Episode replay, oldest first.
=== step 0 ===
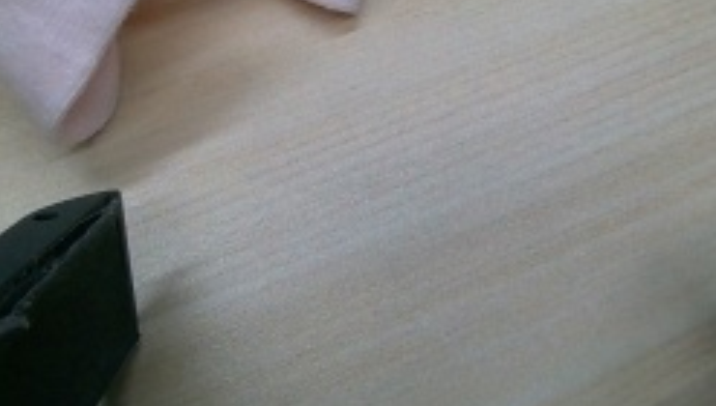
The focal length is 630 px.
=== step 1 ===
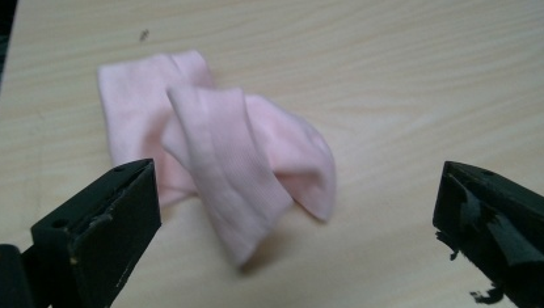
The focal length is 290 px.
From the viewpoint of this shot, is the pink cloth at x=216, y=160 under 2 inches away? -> no
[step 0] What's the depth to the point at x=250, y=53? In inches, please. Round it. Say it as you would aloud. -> five inches
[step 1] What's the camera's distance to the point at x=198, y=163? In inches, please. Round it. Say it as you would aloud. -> five inches
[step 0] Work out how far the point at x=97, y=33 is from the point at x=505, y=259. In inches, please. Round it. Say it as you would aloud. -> three inches
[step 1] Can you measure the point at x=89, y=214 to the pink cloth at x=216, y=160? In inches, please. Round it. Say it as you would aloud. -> three inches
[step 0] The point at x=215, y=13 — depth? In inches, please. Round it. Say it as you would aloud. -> five inches
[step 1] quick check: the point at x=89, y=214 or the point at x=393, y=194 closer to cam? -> the point at x=89, y=214
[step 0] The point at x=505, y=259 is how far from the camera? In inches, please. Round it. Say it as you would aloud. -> four inches
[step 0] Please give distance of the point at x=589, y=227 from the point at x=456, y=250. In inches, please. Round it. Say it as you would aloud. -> one inch
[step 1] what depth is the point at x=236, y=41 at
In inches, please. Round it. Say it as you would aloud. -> ten inches
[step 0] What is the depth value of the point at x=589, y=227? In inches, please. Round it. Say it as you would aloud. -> four inches
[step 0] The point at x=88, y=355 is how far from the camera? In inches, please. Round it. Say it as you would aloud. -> three inches
